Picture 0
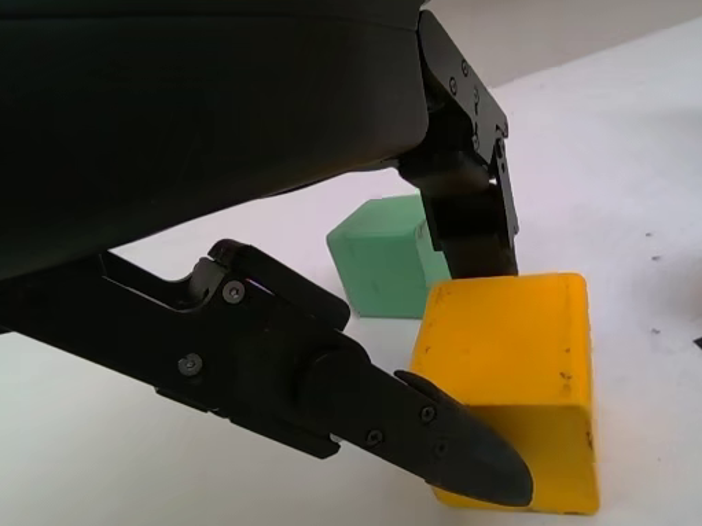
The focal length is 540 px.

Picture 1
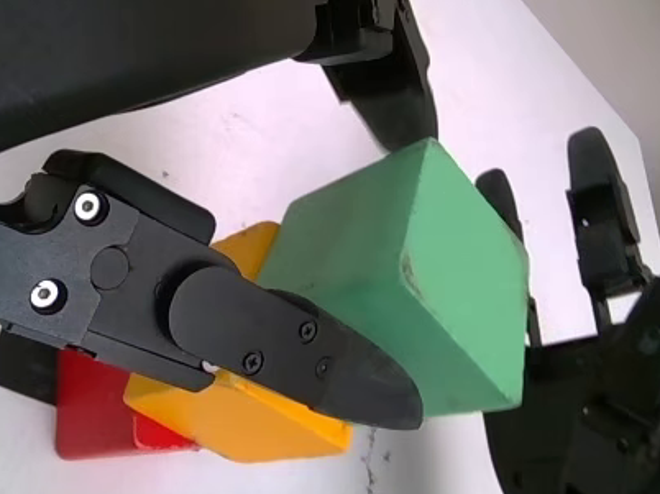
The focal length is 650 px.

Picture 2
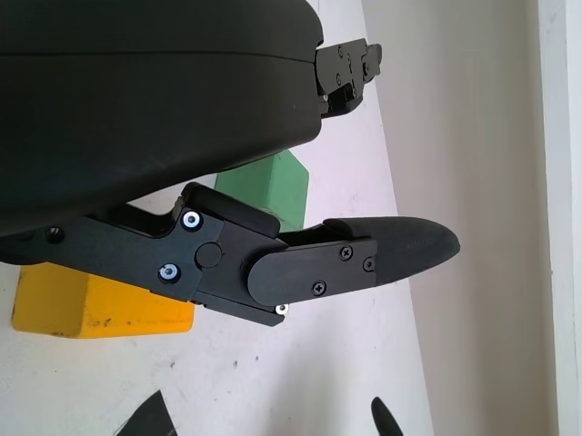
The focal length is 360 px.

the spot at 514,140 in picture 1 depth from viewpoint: 52 centimetres
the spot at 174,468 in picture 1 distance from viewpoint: 24 centimetres
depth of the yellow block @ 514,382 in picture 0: 13 centimetres
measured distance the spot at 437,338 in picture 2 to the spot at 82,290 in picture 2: 64 centimetres
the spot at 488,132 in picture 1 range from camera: 48 centimetres
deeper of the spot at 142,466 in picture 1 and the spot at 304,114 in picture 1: the spot at 304,114 in picture 1
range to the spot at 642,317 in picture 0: 20 centimetres
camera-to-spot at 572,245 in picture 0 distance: 25 centimetres
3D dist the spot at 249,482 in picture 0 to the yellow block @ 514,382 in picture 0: 11 centimetres
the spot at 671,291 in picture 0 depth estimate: 21 centimetres
